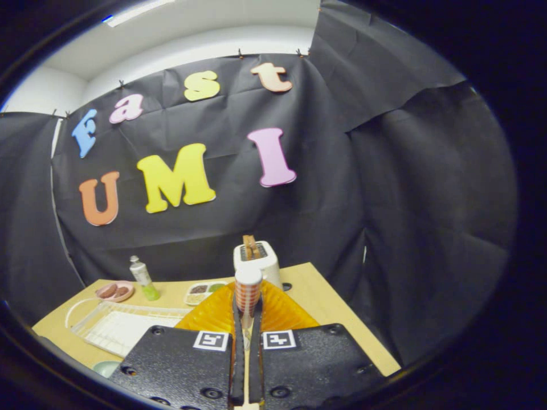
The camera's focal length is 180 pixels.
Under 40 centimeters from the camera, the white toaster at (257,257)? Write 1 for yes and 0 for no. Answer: 0
